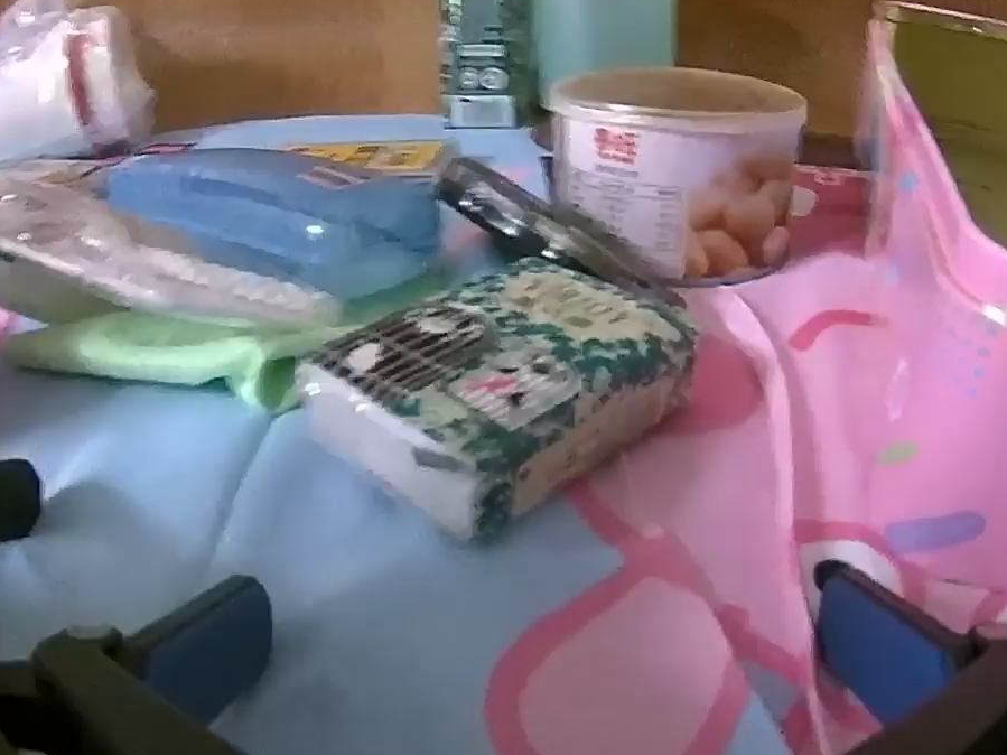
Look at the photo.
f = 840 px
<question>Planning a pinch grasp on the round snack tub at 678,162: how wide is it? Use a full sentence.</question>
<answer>In reality, the round snack tub at 678,162 is 2.9 in wide.</answer>
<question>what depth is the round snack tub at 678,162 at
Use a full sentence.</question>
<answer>The round snack tub at 678,162 sits 9.3 in from the camera.</answer>
